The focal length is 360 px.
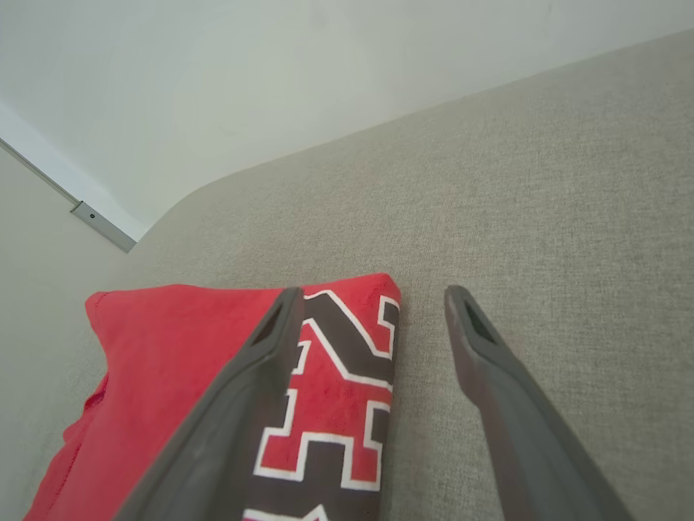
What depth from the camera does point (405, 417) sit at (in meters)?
0.13

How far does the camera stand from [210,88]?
581 millimetres

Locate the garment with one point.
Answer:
(155, 372)

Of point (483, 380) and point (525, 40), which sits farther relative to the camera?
point (525, 40)

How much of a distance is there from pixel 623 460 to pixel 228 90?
633 mm

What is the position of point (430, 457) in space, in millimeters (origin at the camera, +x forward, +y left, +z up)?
(110, -27, -63)

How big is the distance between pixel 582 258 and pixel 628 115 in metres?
0.10

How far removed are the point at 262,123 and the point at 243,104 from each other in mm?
38

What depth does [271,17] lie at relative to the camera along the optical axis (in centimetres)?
46.2

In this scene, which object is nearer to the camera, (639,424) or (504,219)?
(639,424)

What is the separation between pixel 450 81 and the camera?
424 millimetres

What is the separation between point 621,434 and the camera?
8.8 cm

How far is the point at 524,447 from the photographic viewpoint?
0.06 m

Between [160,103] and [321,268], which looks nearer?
[321,268]

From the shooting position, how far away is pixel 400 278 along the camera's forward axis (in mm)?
173

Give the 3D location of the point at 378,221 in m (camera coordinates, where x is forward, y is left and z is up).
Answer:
(0.213, -0.019, 0.023)

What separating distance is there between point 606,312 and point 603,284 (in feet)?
0.04

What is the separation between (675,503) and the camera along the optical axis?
7.2 centimetres
